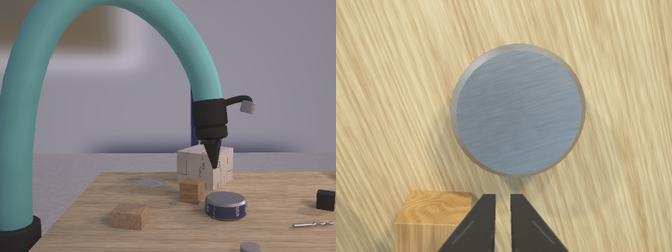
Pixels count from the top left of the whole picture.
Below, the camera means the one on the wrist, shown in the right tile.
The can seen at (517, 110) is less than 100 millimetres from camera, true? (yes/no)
No

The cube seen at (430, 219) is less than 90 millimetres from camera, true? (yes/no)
No

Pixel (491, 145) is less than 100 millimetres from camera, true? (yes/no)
No

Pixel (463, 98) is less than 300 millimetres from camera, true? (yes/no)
Yes

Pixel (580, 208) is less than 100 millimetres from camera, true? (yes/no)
No

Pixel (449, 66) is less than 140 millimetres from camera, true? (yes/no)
No

